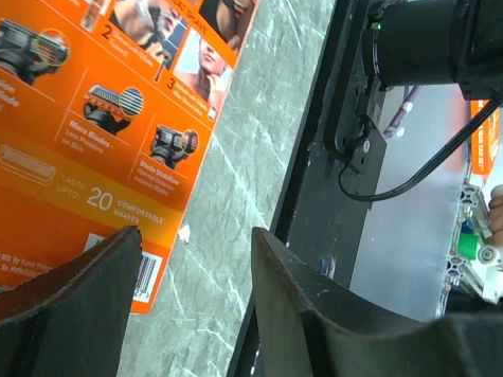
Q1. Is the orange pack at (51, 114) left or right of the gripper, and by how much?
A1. Left: 0.040 m.

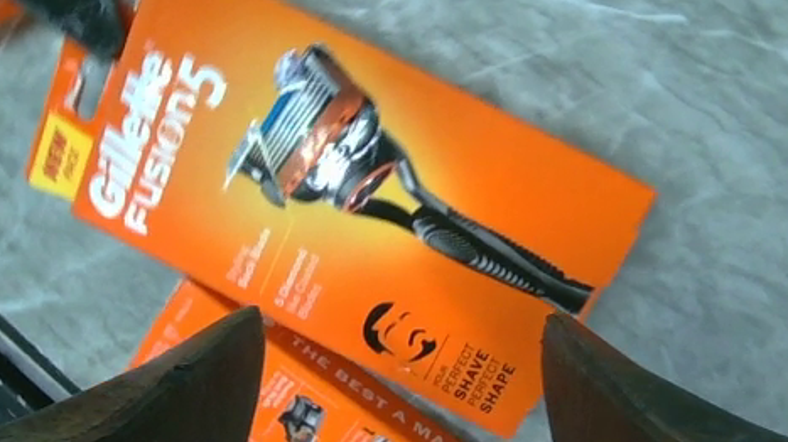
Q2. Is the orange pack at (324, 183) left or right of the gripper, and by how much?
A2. Left: 0.027 m.

